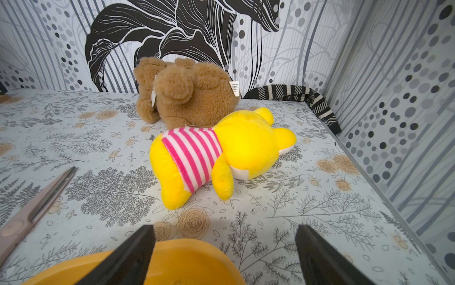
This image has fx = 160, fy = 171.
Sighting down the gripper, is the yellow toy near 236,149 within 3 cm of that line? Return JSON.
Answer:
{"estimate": true}
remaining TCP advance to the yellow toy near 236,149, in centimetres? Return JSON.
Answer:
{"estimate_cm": 10.9}
